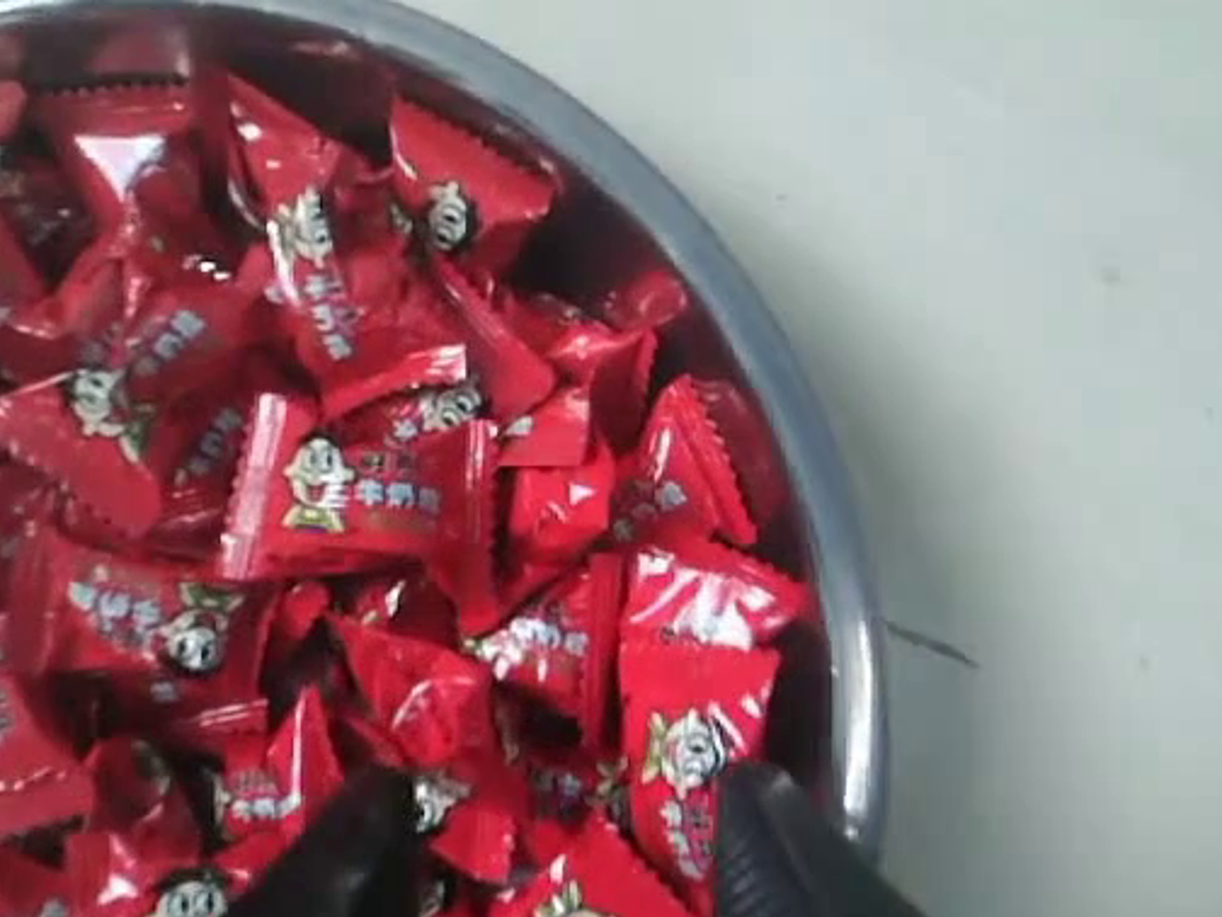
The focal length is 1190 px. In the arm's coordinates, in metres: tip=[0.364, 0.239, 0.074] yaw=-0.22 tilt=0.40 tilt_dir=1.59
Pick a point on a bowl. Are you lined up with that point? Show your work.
Bowl: at (621, 224)
Going straight down, the gripper lands at: (605, 743)
Offset right in the picture ≈ 0.001 m
Offset up in the picture ≈ 0.083 m
Picture right, in the arm's axes = (cos(yaw), sin(yaw)) = (cos(-0.22), sin(-0.22)) = (0.976, -0.218)
Picture up, in the arm's axes = (-sin(yaw), cos(yaw)) = (0.218, 0.976)
Move = offset right × picture right + offset up × picture up = 0.001 × (0.976, -0.218) + 0.083 × (0.218, 0.976) = (0.019, 0.081) m
Target = tip + move = (0.364, 0.239) + (0.019, 0.081) = (0.383, 0.320) m
Length of the move = √(0.019² + 0.081²) = 0.083 m
Lined up (within 0.02 m)? 0.083 ≥ 0.02, so no
